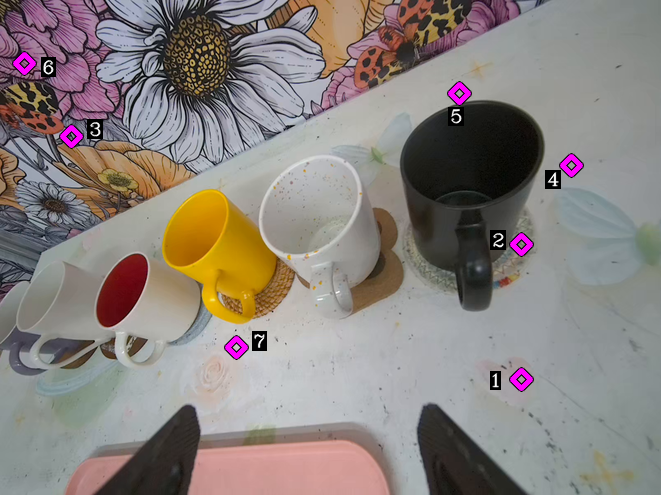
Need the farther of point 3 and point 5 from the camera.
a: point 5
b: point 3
b
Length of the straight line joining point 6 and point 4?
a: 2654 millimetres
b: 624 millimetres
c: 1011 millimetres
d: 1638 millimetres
b
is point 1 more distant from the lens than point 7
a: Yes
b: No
b
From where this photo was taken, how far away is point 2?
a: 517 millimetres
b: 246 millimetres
b
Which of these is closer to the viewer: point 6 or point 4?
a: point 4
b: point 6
a
